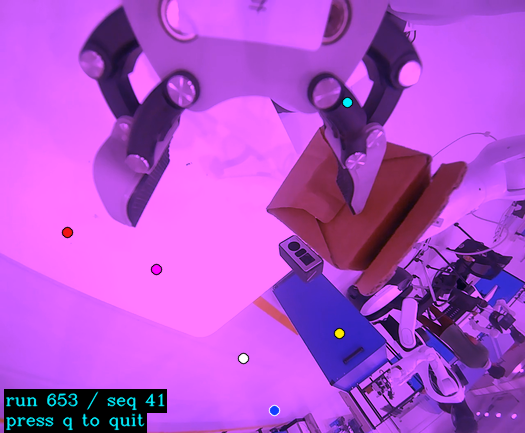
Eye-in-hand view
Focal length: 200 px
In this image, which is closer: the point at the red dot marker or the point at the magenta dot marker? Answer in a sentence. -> In the comparison between the point at the red dot marker and the point at the magenta dot marker, the closer to the camera is the point at the red dot marker.
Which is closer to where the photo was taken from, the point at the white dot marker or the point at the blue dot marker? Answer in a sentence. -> Of the point at the white dot marker and the point at the blue dot marker, the one in front from the camera's view is the point at the white dot marker.
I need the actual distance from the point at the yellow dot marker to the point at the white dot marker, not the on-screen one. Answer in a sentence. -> The Euclidean distance from the point at the yellow dot marker to the point at the white dot marker measures 159.2 cm.
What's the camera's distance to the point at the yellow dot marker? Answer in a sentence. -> The estimated depth of the point at the yellow dot marker from the camera is 120.0 cm.
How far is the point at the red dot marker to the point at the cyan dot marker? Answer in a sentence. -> The actual distance between the point at the red dot marker and the point at the cyan dot marker is close to 51.2 cm.
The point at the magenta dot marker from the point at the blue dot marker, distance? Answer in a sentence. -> The estimated distance from the point at the blue dot marker to the point at the magenta dot marker is 511.7 cm.
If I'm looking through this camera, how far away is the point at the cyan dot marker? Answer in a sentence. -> The distance from the camera to the point at the cyan dot marker is 6.3 cm.
